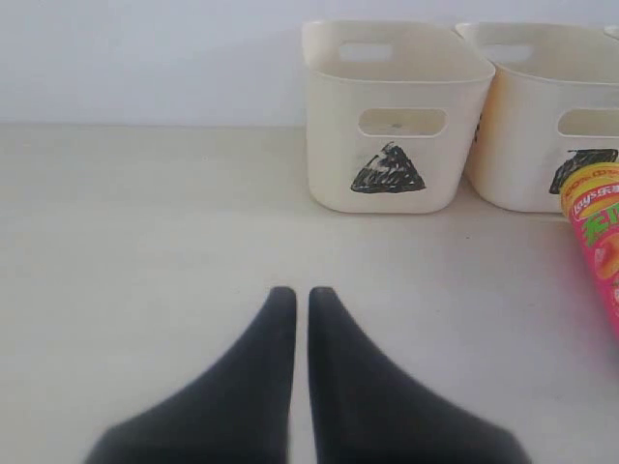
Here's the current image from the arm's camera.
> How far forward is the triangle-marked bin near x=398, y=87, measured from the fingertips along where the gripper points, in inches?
Looks like 12 in.
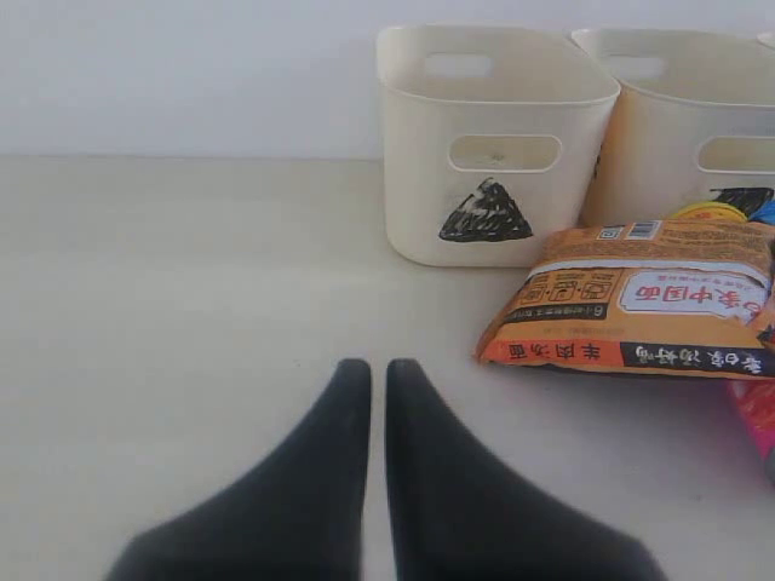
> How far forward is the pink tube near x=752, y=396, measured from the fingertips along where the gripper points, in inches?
Looks like 7 in.
